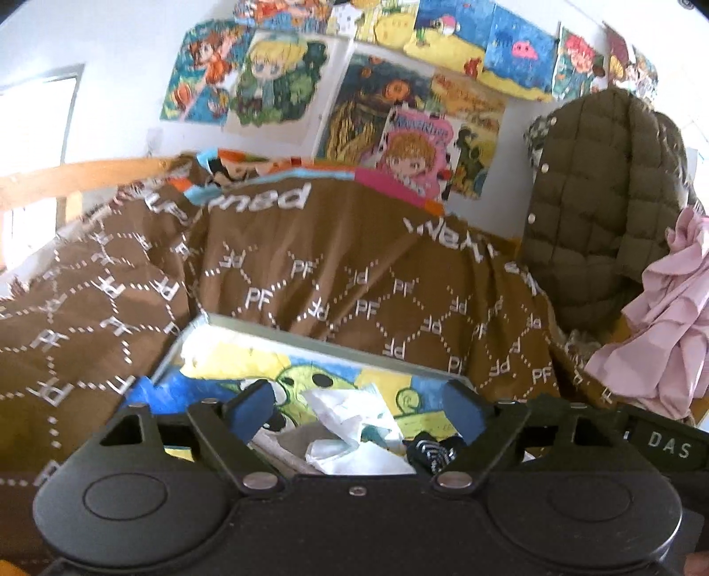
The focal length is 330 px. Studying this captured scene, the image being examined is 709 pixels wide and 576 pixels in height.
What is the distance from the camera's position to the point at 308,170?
2.019 ft

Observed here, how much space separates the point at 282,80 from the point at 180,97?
1.151ft

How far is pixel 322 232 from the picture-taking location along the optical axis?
0.503 meters

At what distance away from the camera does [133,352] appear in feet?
0.822

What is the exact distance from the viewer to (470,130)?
901mm

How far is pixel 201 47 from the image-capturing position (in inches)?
29.07

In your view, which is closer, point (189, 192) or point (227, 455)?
point (227, 455)

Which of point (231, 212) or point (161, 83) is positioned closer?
point (231, 212)

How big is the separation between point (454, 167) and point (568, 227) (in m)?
0.408

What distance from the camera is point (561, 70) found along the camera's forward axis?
79.9 centimetres

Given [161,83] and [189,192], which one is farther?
[161,83]

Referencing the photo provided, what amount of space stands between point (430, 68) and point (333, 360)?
0.940 meters

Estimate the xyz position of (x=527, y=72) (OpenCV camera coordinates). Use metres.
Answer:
(0.572, -0.788, 0.806)

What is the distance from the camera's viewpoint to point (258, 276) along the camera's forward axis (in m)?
0.427

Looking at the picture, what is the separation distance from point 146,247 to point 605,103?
40.85 inches

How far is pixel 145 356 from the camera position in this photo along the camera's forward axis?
0.856ft

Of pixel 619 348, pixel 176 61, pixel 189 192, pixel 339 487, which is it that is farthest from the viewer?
pixel 176 61

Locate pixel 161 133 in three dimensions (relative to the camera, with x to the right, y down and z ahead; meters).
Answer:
(-0.654, -0.570, 0.843)

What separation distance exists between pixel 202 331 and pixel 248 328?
5.8 centimetres

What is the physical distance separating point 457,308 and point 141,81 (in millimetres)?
1219

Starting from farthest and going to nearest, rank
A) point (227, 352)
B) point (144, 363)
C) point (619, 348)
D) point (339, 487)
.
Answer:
point (619, 348), point (227, 352), point (144, 363), point (339, 487)

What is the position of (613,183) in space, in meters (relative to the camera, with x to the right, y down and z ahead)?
(0.584, -0.280, 0.554)

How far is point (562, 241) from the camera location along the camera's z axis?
26.60 inches
